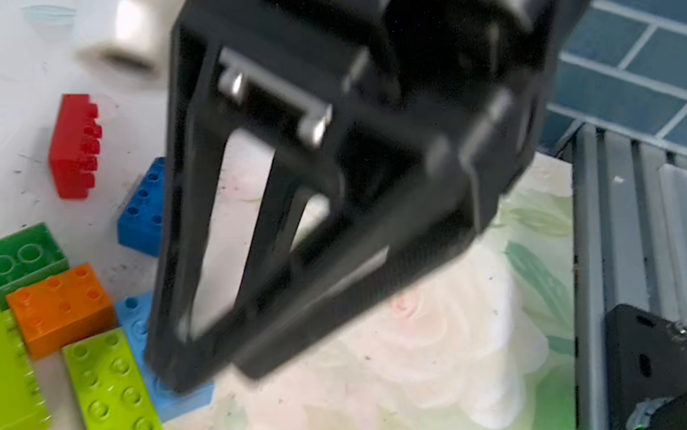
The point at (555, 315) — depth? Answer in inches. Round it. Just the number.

14

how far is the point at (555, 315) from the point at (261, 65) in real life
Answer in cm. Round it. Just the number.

31

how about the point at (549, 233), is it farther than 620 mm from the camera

no

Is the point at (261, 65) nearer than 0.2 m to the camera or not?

yes

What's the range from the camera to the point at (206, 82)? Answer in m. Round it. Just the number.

0.11

